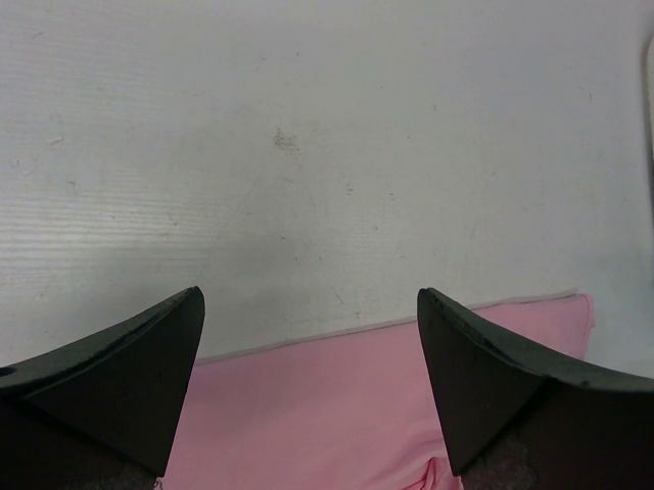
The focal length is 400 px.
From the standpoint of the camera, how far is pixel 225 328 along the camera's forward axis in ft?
0.835

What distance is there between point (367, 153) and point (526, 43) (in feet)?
0.742

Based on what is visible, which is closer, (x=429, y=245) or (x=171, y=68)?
(x=171, y=68)

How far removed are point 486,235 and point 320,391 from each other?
0.659ft

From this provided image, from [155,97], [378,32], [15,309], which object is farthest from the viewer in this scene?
[378,32]

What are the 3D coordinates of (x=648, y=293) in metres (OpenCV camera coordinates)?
(0.386, 0.056, 0.470)

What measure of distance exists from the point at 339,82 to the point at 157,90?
0.419ft

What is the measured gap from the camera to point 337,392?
28.5 cm

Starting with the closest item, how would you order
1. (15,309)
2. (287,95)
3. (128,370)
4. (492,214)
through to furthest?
(128,370) → (15,309) → (287,95) → (492,214)

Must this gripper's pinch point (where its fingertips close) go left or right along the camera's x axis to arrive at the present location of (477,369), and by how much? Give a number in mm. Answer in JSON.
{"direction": "right", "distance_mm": 40}

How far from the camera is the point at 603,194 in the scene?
43.6 cm

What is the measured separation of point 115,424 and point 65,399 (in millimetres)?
20

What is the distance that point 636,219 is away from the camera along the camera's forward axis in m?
0.462

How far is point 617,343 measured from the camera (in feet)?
1.441

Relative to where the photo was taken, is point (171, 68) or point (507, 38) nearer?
point (171, 68)

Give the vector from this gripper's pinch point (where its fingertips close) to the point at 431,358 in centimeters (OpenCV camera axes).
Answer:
(4.1, 2.0, -1.8)

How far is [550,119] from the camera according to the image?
15.78 inches

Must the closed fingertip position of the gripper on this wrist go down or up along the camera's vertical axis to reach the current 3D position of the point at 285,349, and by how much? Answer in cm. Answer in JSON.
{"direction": "down", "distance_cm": 5.2}

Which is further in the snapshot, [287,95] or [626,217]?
[626,217]

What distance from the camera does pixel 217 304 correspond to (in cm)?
25.3

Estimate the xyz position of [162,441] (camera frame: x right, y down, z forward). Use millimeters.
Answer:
(-45, 55, 112)

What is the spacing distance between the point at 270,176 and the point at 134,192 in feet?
0.279

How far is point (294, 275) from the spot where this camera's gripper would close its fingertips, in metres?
0.128

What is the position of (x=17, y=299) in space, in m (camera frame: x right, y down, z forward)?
(-0.160, 0.028, 0.208)

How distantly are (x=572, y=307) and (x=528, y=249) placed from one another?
85 millimetres

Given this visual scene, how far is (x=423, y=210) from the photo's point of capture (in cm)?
32.7

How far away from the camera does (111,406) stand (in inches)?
3.35
